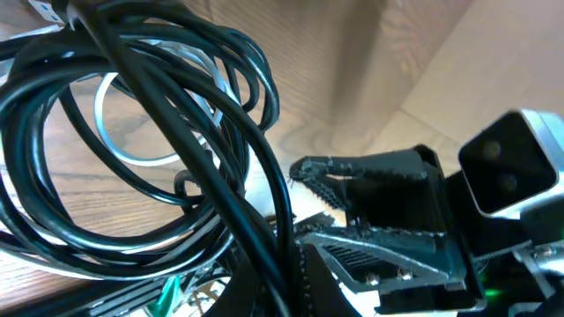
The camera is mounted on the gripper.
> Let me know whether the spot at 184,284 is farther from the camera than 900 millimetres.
nope
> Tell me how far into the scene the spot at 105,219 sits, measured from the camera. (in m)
0.244 metres
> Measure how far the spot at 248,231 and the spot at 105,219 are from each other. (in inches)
9.1 inches
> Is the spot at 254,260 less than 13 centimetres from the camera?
yep
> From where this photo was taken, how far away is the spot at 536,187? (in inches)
4.8 inches
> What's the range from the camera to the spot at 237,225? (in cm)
6.8 centimetres
